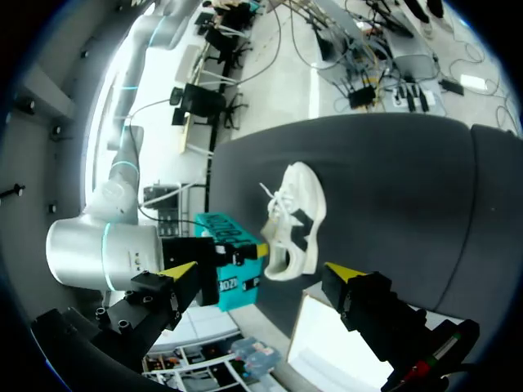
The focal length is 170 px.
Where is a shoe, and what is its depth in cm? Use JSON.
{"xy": [297, 207], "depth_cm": 38.2}
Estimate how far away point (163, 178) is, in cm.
276.8
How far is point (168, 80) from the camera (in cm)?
239.3
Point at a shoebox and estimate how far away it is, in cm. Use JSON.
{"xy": [239, 281], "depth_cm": 56.0}
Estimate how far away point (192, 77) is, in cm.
246.7
